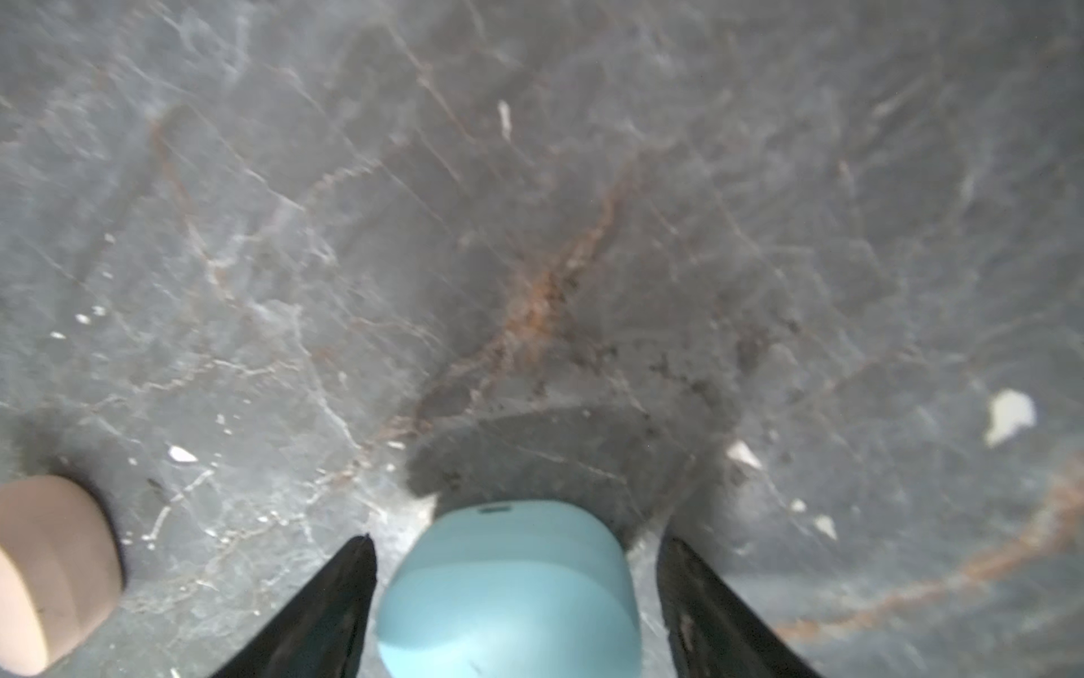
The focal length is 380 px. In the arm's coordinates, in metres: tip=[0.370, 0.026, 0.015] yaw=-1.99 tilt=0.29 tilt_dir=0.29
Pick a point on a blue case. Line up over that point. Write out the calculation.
Blue case: pixel (507, 586)
Spot straight below the gripper: (524, 556)
Offset right in the picture ≈ 0.000 m
Offset up in the picture ≈ 0.009 m (measured parallel to the ground, though from here the point appears below the landing spot)
Picture right, in the arm's axes = (cos(yaw), sin(yaw)) = (cos(-1.99), sin(-1.99)) = (-0.407, -0.913)
Picture up, in the arm's axes = (-sin(yaw), cos(yaw)) = (0.913, -0.407)
Move = offset right × picture right + offset up × picture up = 0.000 × (-0.407, -0.913) + 0.009 × (0.913, -0.407) = (0.008, -0.004) m
Goal = tip + move = (0.370, 0.026) + (0.008, -0.004) = (0.378, 0.022) m
Distance to move = √(0.008² + (-0.004)²) = 0.009 m
Lined up already (within 0.02 m)? 0.009 < 0.02, so yes
